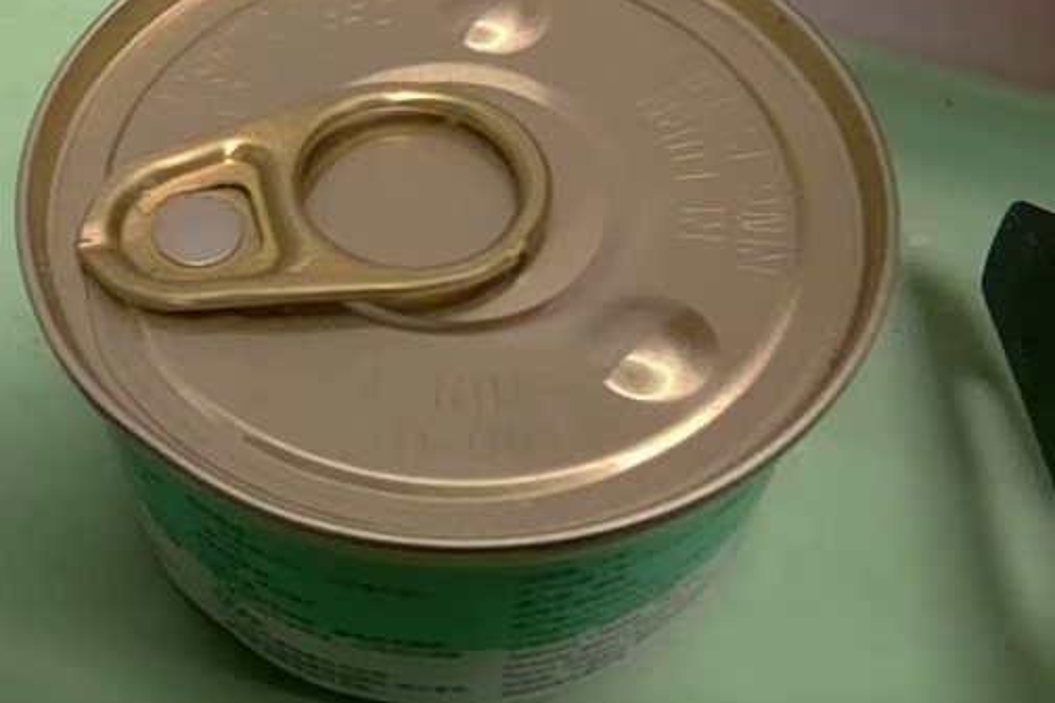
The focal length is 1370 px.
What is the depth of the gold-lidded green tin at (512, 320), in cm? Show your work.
Actual span ≈ 6.2 cm
Opposite edges: (97, 23), (755, 495)
Span in the image = √((755 - 97)² + (495 - 23)²) = 810 px
Distance from the camera = focal length × actual span / span in the image = 1370 × 6.2 / 810 = 10.5 cm
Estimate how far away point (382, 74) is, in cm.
11.0
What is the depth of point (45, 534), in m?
0.134
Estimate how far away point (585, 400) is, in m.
0.094
